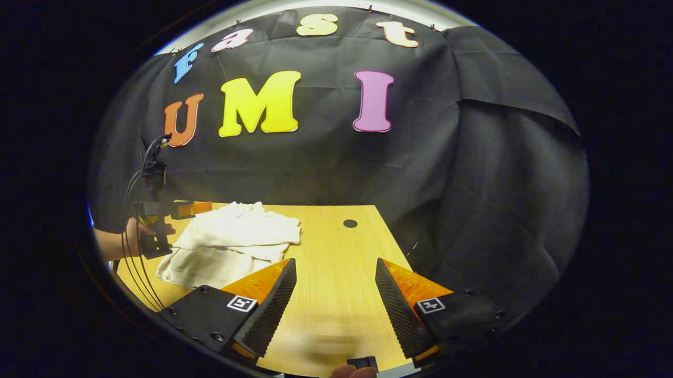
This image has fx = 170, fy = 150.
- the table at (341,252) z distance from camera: 48.4cm
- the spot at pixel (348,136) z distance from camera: 63.6cm
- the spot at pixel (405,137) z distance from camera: 65.9cm
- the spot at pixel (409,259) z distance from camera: 95.5cm
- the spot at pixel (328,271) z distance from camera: 41.3cm
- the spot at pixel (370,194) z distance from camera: 77.0cm
